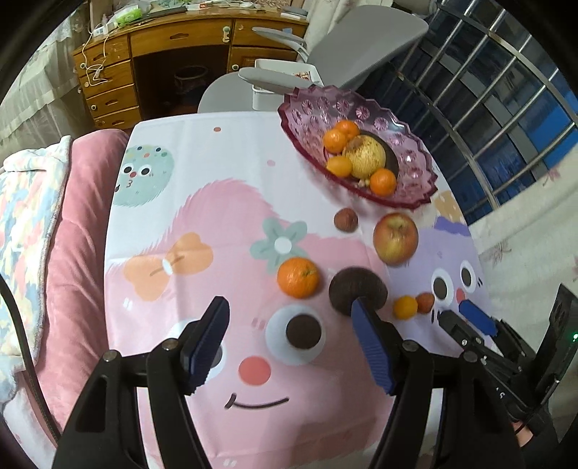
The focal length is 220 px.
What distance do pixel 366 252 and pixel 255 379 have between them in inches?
8.28

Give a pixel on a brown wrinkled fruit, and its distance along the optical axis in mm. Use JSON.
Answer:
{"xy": [346, 219], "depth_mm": 270}

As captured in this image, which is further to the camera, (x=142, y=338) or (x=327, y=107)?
(x=327, y=107)

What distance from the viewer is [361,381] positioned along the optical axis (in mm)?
222

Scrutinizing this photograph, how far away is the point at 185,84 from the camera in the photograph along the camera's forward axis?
3.337 feet

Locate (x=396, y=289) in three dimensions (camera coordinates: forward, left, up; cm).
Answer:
(27.8, -15.0, -6.2)

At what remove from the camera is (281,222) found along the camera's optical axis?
27.6 cm

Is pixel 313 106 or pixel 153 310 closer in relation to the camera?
pixel 153 310

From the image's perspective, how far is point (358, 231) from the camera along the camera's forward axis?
0.978 ft

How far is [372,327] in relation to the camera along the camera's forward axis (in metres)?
0.090

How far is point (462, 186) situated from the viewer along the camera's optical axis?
0.486 meters

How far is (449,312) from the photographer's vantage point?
0.160 m

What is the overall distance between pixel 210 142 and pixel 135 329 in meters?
0.275

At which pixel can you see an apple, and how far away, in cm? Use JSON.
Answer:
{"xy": [396, 238], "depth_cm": 24.7}

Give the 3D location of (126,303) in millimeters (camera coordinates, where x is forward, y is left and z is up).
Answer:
(195, 181, -66)

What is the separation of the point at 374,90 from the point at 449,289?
0.869m

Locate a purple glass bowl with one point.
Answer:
[419, 173]

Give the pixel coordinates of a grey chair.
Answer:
(361, 40)

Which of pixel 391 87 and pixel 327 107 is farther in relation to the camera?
pixel 391 87

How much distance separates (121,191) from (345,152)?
32.8 centimetres

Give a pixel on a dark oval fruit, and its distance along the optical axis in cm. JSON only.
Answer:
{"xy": [358, 289], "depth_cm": 21.0}

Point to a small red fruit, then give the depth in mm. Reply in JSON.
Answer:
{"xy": [425, 301], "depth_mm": 255}

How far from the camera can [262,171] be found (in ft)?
0.980
